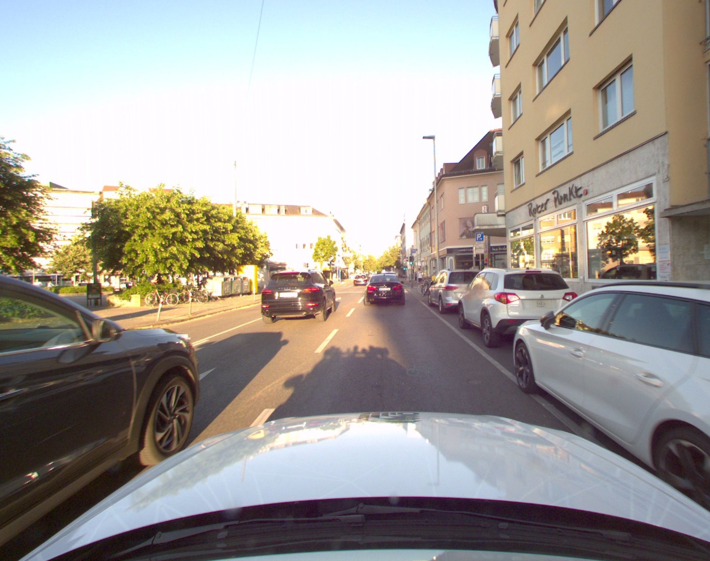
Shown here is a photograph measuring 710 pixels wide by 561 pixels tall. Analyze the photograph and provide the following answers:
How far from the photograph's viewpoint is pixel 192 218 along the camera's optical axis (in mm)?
24173

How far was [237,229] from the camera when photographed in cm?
2996

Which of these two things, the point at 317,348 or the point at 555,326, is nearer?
the point at 555,326

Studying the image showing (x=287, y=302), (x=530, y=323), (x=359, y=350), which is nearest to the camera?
(x=530, y=323)

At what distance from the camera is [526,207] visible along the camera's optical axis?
16.0 m

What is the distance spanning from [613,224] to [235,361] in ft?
62.3

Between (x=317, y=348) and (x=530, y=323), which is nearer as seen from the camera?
(x=530, y=323)

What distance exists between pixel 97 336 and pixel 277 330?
7.95 m

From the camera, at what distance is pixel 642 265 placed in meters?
9.39

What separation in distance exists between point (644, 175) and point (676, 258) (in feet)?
7.15

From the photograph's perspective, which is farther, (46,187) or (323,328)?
(46,187)

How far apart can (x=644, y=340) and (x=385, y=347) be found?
18.0 ft

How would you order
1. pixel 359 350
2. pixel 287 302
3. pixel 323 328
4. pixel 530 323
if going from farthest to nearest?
pixel 287 302, pixel 323 328, pixel 359 350, pixel 530 323

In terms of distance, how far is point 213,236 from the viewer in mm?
26115

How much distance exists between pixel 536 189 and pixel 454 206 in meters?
22.8

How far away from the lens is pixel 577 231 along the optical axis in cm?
1180

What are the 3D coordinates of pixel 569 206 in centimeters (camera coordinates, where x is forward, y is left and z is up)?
(1231, -751, 253)

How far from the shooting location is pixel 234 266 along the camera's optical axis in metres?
30.8

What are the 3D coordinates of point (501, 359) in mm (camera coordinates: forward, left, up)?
(6291, -2567, -1356)

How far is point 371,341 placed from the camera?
8308 mm

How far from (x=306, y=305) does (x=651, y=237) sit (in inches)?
368

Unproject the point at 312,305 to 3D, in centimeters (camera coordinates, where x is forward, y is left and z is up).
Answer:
(1111, 122, -72)

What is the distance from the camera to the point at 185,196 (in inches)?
939
